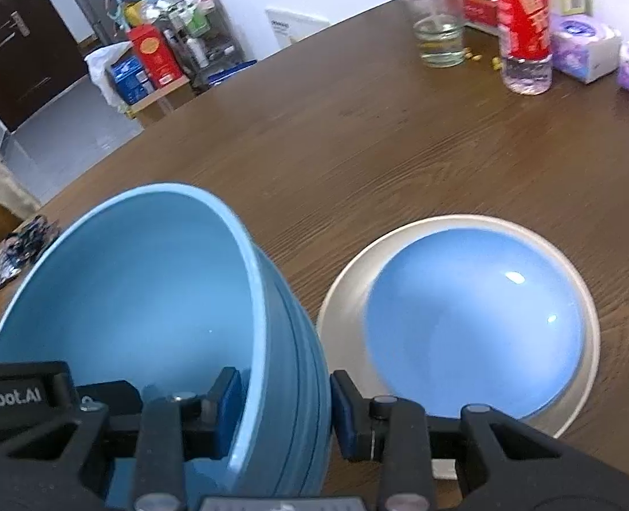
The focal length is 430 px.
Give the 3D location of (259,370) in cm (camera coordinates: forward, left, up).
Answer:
(8.9, 1.2, -2.5)

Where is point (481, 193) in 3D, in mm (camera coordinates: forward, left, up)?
(372, -155, 58)

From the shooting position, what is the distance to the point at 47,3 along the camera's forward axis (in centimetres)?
317.4

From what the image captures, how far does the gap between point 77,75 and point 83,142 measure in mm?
1840

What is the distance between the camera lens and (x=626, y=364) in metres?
0.239

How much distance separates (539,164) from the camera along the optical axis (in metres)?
0.374

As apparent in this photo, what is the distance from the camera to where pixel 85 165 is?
7.929 feet

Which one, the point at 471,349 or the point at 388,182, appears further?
the point at 388,182

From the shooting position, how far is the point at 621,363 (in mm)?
240

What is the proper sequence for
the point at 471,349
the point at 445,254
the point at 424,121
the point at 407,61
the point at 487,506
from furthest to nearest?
the point at 407,61 > the point at 424,121 > the point at 445,254 > the point at 471,349 > the point at 487,506

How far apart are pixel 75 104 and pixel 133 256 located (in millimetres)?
4087

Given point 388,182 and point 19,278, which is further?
point 19,278

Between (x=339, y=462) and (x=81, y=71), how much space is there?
483.6 centimetres

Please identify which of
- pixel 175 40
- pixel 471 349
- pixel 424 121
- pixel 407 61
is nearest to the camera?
pixel 471 349

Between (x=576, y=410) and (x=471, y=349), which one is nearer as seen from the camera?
(x=576, y=410)

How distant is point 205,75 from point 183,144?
1.615 meters

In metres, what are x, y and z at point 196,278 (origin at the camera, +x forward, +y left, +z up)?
(0.168, 0.047, -0.009)

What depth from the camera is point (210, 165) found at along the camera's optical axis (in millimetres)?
519

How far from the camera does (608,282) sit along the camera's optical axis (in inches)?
11.05

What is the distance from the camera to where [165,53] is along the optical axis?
166.6 cm

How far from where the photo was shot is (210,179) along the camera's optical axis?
0.500 m

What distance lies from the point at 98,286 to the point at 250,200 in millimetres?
300

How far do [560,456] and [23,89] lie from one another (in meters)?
5.032
